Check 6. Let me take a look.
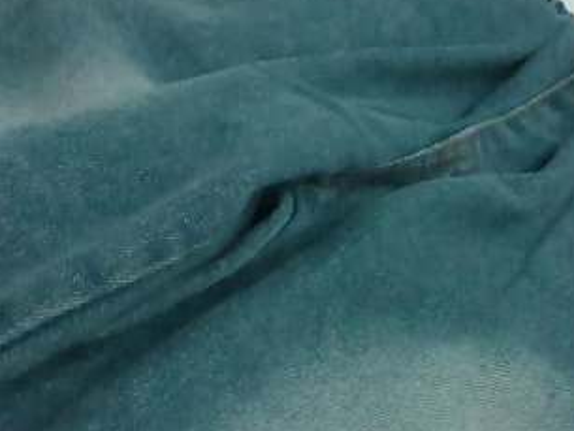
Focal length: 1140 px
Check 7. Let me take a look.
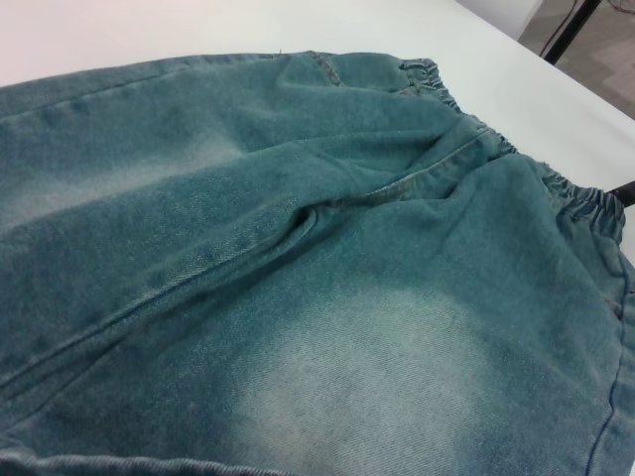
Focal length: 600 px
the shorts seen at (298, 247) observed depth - 30.5 centimetres.
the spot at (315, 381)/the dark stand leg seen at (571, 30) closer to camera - The spot at (315, 381).
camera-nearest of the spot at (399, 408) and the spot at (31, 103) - The spot at (399, 408).
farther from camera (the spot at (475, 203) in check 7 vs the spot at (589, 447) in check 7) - The spot at (475, 203) in check 7.
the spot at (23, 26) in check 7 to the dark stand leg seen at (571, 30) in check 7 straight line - 147.1 centimetres.
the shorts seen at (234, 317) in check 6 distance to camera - 29.0 centimetres.
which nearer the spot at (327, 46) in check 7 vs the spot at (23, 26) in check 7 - The spot at (23, 26) in check 7.
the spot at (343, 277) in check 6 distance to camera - 32.1 centimetres.
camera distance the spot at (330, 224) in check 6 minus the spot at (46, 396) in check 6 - 7.8 centimetres.
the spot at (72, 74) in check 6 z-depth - 35.4 centimetres.
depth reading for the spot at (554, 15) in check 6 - 46.0 centimetres.
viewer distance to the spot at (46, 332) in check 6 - 24.9 centimetres.
